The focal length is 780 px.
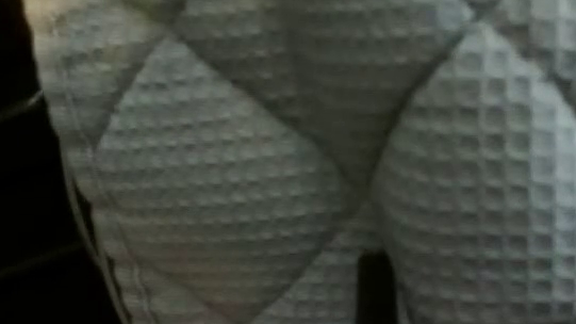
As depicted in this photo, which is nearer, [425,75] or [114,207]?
[425,75]

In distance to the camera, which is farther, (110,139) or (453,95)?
(110,139)

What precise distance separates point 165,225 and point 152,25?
0.125ft

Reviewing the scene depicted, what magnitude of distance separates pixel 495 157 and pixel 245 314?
0.220 feet

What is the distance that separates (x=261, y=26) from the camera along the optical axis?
0.14 m

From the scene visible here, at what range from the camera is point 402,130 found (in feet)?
0.44

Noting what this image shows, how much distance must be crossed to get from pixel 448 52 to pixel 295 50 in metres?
0.03

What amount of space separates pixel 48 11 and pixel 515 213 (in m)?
0.09

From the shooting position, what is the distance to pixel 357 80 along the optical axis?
5.24 inches

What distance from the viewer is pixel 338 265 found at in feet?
0.51

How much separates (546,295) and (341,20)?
0.195 ft

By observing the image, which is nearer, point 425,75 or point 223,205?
point 425,75

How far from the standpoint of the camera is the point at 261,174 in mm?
149

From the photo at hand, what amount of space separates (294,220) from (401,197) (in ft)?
0.08

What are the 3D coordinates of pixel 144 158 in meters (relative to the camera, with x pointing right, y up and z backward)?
(-0.027, 0.000, -0.151)

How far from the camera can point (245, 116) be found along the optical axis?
0.15 meters

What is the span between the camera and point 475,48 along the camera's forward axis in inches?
4.92

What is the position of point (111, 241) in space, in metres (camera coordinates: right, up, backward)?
(-0.036, -0.017, -0.165)

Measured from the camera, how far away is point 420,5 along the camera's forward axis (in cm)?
12.5

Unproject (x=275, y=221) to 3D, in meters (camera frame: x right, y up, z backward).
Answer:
(-0.002, -0.011, -0.151)

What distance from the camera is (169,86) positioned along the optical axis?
14.8 centimetres
